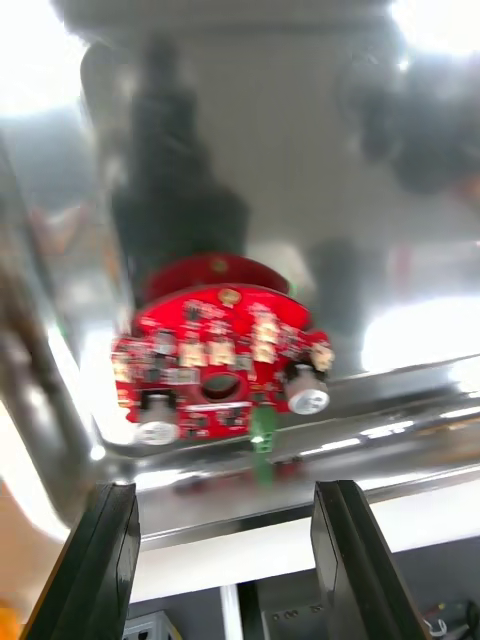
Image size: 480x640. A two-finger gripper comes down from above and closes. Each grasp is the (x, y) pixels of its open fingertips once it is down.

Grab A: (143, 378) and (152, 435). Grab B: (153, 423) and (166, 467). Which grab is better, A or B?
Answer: A

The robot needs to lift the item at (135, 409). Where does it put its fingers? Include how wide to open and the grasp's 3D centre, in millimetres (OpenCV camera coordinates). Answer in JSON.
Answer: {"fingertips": [[88, 413], [213, 404]], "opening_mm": 52, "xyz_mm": [-33, 42, 166]}

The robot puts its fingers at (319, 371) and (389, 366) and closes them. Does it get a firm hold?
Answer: No

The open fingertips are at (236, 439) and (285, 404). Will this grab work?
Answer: No

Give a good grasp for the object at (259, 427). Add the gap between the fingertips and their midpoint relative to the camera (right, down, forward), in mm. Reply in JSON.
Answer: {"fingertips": [[226, 429], [292, 423]], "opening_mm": 32, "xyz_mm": [14, 55, 187]}

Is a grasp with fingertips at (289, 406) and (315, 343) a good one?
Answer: Yes

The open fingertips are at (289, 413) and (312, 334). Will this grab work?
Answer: Yes

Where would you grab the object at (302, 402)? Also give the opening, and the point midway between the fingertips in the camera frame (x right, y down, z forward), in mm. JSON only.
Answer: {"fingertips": [[249, 362], [351, 390]], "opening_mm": 54, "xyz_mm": [31, 28, 167]}

